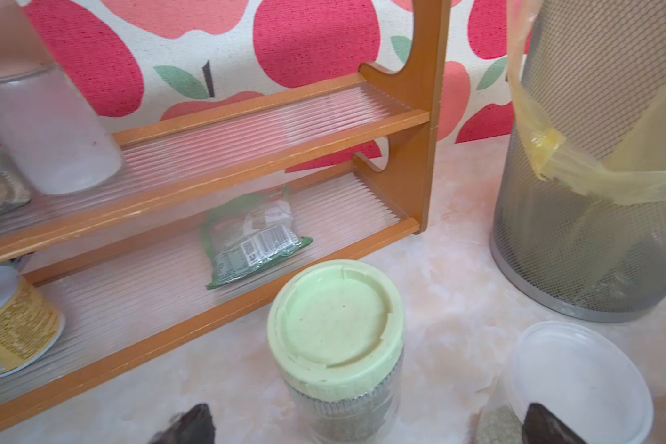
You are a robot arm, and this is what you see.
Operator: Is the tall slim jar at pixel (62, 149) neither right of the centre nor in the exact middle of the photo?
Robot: Yes
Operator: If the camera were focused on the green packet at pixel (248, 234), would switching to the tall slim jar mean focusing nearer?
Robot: Yes
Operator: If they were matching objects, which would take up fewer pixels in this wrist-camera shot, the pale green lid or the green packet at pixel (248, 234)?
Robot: The green packet
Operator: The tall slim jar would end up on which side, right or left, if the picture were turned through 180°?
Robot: Right
